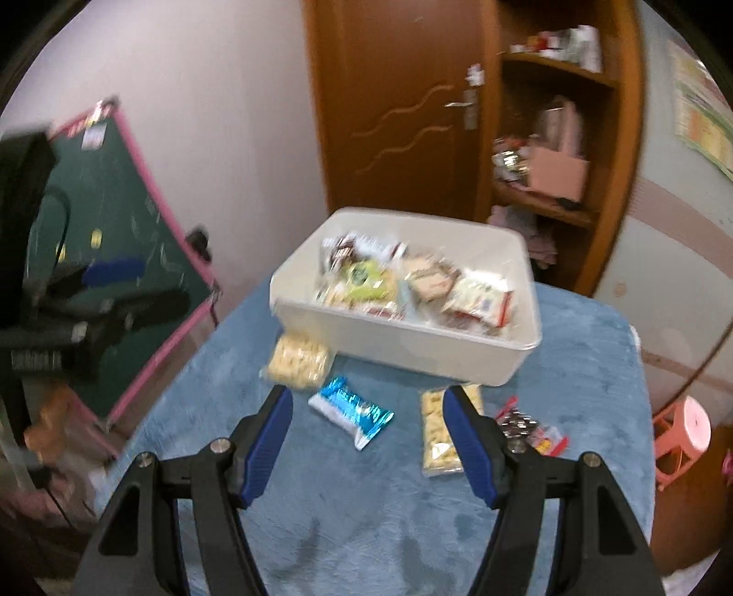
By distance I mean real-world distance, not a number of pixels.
So how far is point (507, 122) from point (237, 264)?
=> 133.3 centimetres
I need to know if point (284, 277) is closer than 20 centimetres to the camera. (yes/no)
=> no
Give me the depth of point (318, 148).
=> 134.3 centimetres
Is point (507, 122) more in the foreground than point (368, 523)? (yes/no)
=> no
How far does the camera sit from point (237, 264)?
=> 111.6 centimetres
From the camera's point of view, which is nearer: point (415, 92) or point (517, 169)?
=> point (517, 169)
How much is the distance from point (415, 92) to point (517, 169)?
=> 59.9 centimetres
